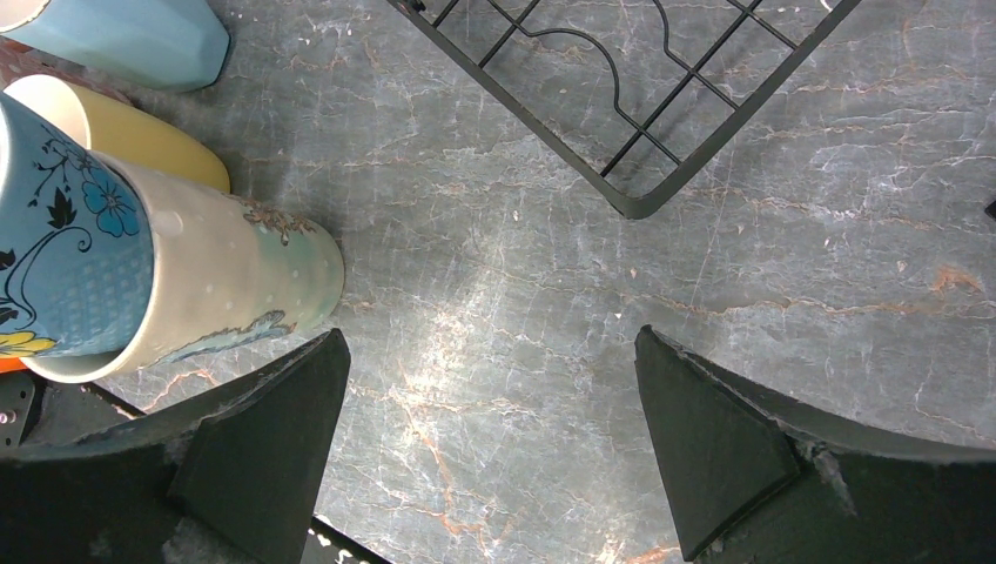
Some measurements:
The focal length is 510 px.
If a tape measure were stretched from the blue cup at pixel [74, 223] to the beige cup at pixel [247, 273], which way would it unroll in the image, right or left? -> right
Wiping the photo from its right edge toward its left edge, which gets reached sooner, the blue cup at pixel [74, 223] or the beige cup at pixel [247, 273]? -> the beige cup
Under the rule 'ignore the beige cup at pixel [247, 273] unless it is the nearer of it and the blue cup at pixel [74, 223] to the lens', is the beige cup at pixel [247, 273] ignored? -> yes
